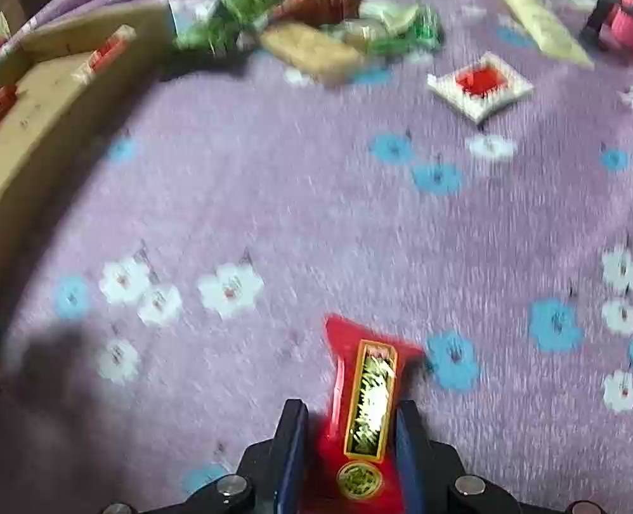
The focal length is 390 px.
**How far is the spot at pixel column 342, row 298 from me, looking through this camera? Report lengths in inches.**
5.7 in.

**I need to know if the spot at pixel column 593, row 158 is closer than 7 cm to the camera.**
Nope.

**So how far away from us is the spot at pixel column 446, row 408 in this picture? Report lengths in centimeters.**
12.0 cm.

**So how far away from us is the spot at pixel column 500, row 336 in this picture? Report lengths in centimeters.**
13.2 cm.

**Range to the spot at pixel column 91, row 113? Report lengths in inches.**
7.8 in.

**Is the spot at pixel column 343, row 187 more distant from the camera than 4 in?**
Yep.

